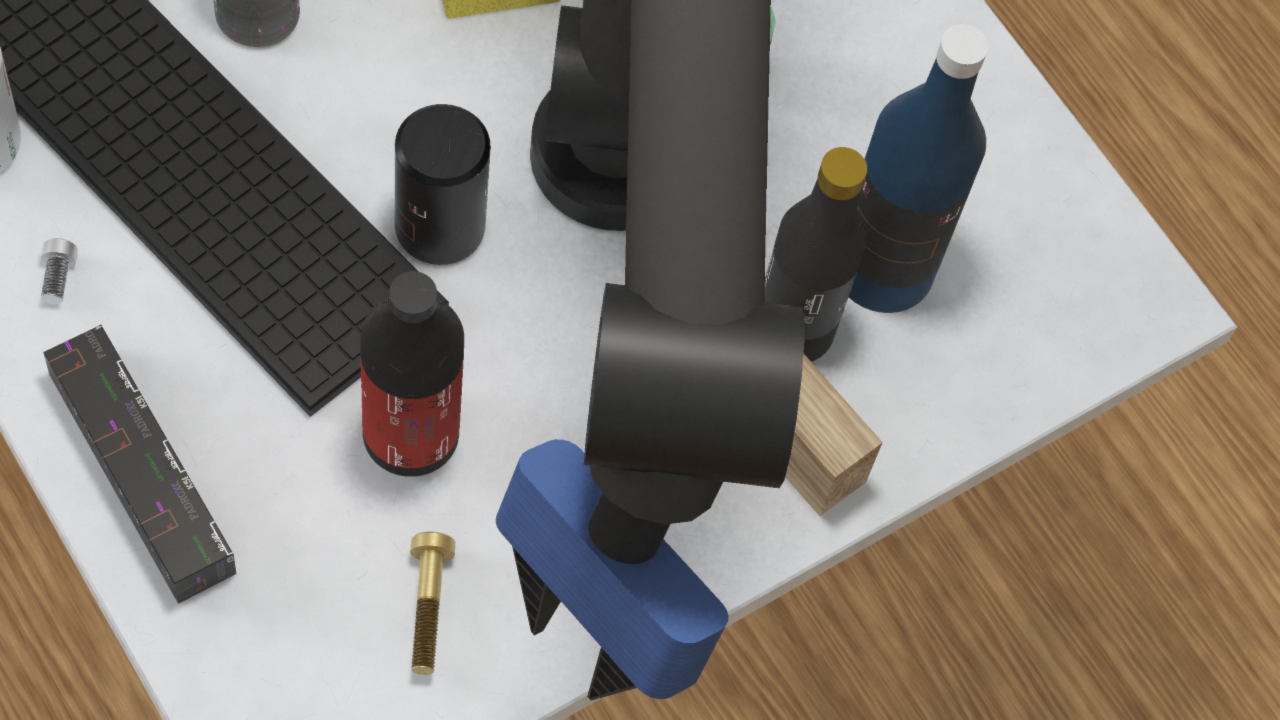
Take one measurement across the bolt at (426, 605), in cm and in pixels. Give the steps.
Actual size ≈ 9.8 cm
Edge pixels: (420, 674), (434, 532)
Size in pixels = sqrt((434 - 420)^2 + (674 - 532)^2) = 143 px
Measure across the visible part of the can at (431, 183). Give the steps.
Actual size ≈ 6.4 cm
Edge pixels: (395, 183), (487, 185)
Size in pixels = sqrt((487 - 395)^2 + (185 - 183)^2) = 92 px
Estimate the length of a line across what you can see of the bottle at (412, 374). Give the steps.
Actual size ≈ 6.6 cm
Edge pixels: (361, 374), (462, 374)
Size in pixels = 462 - 361 = 101 px
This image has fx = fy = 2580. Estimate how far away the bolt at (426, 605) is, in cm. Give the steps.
Depth = focal length * actual size / size in pixels = 2580 * 9.8 / 143 = 176.8 cm
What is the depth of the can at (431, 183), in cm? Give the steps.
Depth = focal length * actual size / size in pixels = 2580 * 6.4 / 92 = 179.5 cm
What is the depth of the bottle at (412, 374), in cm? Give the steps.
Depth = focal length * actual size / size in pixels = 2580 * 6.6 / 101 = 168.6 cm
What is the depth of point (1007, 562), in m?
2.646
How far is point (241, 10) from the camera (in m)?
1.891
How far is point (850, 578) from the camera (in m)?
2.624
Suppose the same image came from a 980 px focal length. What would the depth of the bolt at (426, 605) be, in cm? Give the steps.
Depth = focal length * actual size / size in pixels = 980 * 9.8 / 143 = 67.2 cm
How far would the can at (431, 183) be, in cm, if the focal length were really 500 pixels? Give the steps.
Depth = focal length * actual size / size in pixels = 500 * 6.4 / 92 = 34.8 cm
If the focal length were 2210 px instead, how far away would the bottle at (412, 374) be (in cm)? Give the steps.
Depth = focal length * actual size / size in pixels = 2210 * 6.6 / 101 = 144.4 cm
